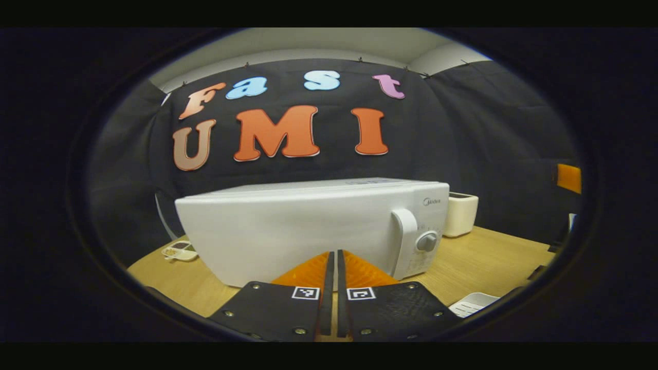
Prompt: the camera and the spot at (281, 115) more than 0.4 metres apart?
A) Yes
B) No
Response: A) Yes

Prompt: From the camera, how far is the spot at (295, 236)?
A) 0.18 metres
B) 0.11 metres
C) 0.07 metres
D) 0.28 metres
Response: A) 0.18 metres

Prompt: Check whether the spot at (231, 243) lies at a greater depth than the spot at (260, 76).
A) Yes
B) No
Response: B) No

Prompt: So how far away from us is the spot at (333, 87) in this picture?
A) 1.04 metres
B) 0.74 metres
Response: B) 0.74 metres

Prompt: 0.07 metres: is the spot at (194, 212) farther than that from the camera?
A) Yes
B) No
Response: A) Yes

